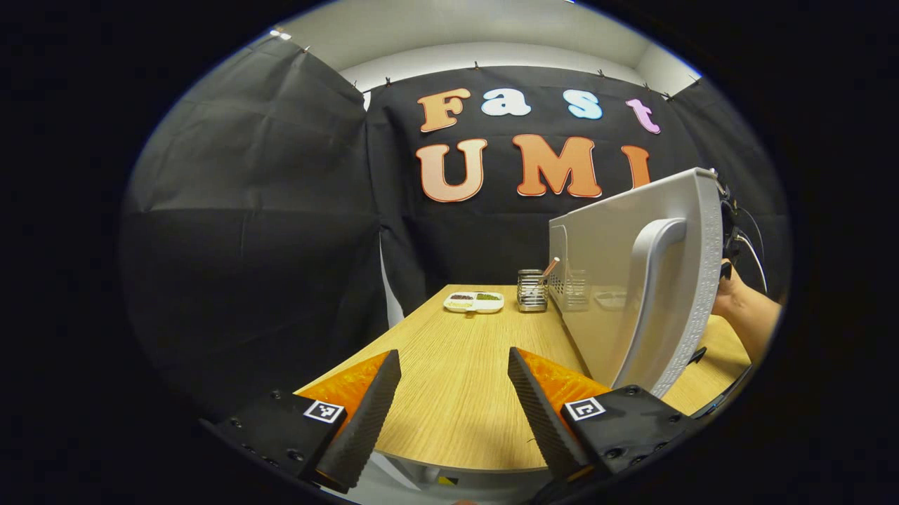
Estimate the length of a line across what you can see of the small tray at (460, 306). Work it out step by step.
Real span: about 16.7 cm
Opposite edges: (444, 302), (503, 302)
Span in the image = 503 - 444 = 59 px
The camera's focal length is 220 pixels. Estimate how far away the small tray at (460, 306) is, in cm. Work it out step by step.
Depth = focal length * real span / span in the image = 220 * 16.7 / 59 = 62.3 cm
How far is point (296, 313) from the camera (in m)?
0.55
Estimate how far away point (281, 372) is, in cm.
44.8
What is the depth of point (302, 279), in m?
0.58
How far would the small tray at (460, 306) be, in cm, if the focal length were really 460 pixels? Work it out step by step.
Depth = focal length * real span / span in the image = 460 * 16.7 / 59 = 130.2 cm
